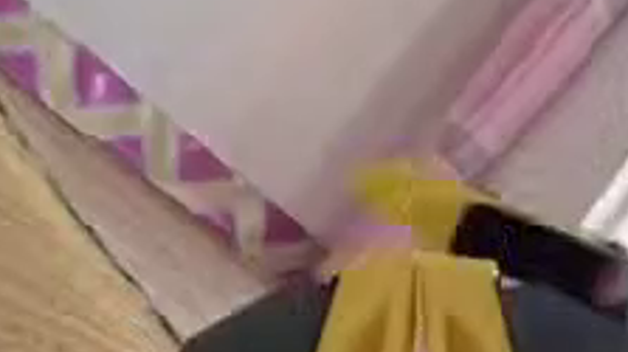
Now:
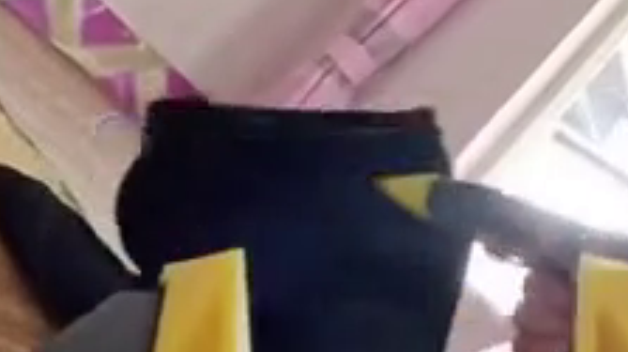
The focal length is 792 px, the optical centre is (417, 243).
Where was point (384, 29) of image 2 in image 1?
[469, 143]
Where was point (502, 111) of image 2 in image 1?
[594, 211]
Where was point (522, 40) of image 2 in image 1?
[606, 142]
